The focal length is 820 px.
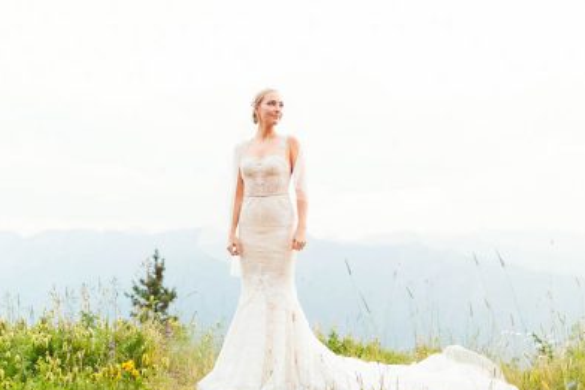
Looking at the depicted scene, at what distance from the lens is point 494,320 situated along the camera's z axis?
10.6m

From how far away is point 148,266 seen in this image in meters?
13.4

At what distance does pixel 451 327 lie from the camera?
11.1 metres

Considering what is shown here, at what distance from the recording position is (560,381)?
333 inches

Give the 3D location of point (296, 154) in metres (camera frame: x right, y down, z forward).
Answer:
(0.04, -0.44, 8.90)

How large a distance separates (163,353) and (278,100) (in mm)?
4091

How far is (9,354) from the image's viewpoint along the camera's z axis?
823 cm

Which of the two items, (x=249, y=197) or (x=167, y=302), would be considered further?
(x=167, y=302)

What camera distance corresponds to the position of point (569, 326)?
385 inches

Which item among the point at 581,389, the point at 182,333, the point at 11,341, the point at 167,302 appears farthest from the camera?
the point at 167,302

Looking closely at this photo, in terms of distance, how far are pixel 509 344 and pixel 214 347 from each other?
4.00 metres

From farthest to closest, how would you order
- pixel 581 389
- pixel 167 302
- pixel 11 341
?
pixel 167 302 > pixel 11 341 > pixel 581 389

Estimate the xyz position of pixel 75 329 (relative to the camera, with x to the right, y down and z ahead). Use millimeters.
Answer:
(-2601, 1608, 9772)

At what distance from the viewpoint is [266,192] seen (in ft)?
28.6

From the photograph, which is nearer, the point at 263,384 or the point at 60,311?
the point at 263,384

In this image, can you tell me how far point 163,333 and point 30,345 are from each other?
3326 millimetres

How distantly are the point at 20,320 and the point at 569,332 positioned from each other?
714 centimetres

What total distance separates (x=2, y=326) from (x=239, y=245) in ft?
12.5

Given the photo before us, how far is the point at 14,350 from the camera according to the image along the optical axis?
9094 mm

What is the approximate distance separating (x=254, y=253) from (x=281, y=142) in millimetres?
1229

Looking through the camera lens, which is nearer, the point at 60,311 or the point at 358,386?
the point at 358,386

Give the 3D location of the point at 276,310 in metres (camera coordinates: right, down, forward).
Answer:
(-0.17, 1.22, 8.70)

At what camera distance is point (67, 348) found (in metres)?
8.35
